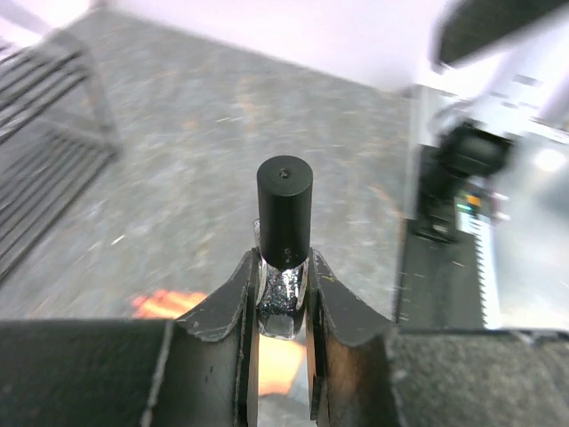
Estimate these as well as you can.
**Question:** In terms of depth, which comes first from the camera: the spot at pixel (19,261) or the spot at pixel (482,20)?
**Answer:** the spot at pixel (482,20)

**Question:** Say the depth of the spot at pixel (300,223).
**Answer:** ~9.5 cm

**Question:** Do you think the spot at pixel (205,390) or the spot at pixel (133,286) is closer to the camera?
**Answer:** the spot at pixel (205,390)

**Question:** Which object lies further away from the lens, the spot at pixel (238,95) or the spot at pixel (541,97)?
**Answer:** the spot at pixel (238,95)

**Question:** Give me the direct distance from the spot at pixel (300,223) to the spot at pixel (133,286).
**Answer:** ~36.3 cm

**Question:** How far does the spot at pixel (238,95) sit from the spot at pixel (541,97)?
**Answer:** ~45.9 cm

